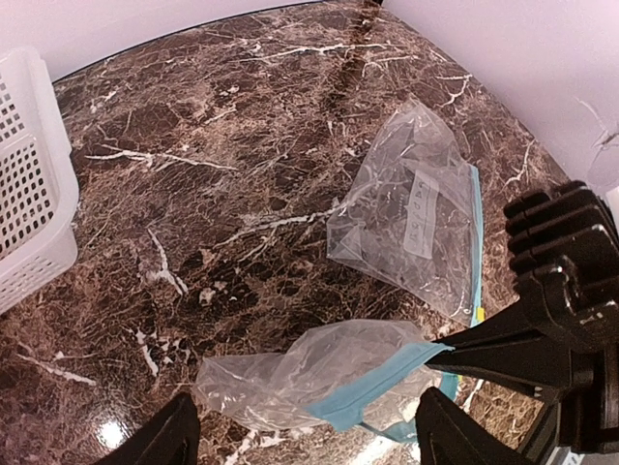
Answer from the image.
**Question:** whats closer to the camera the spot at pixel (501, 48) or the spot at pixel (105, 19)
**Answer:** spot at pixel (105, 19)

**Question:** Of the two, the spot at pixel (170, 450) and the spot at pixel (70, 13), which is closest to the camera?
**Answer:** spot at pixel (170, 450)

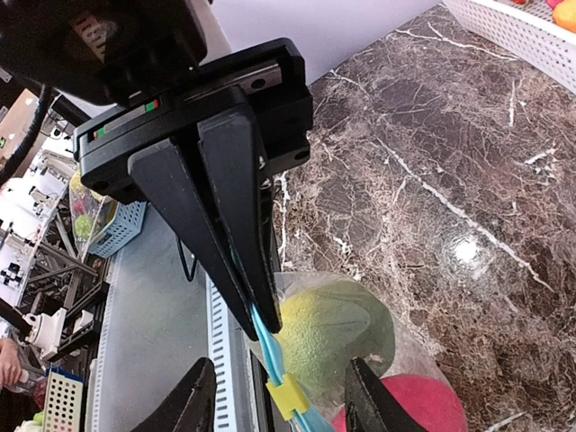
**Question:** whats closer to the camera the spot at pixel (355, 174) or the spot at pixel (103, 408)
**Answer:** spot at pixel (355, 174)

**Question:** Of the two, the spot at pixel (232, 99) and the spot at pixel (172, 367), which is closest to the camera?
**Answer:** spot at pixel (232, 99)

